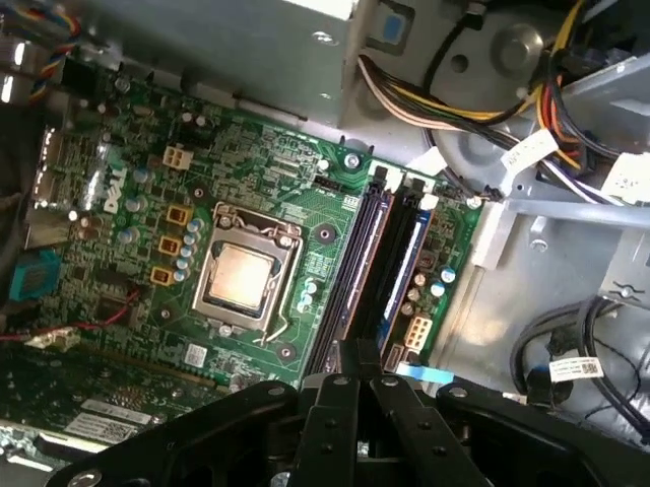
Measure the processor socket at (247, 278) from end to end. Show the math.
True span: about 6.6 cm
Edge pixels: (236, 326), (263, 216)
Span in the image = sqrt((263 - 236)^2 + (326 - 216)^2) = 113 px
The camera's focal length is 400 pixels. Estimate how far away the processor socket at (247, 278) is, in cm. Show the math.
Distance = focal length * true span / span in the image = 400 * 6.6 / 113 = 23.4 cm
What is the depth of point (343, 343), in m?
0.153
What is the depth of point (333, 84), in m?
0.134
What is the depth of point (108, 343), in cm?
24.2
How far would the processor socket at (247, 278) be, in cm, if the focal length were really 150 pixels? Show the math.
Distance = focal length * true span / span in the image = 150 * 6.6 / 113 = 8.8 cm
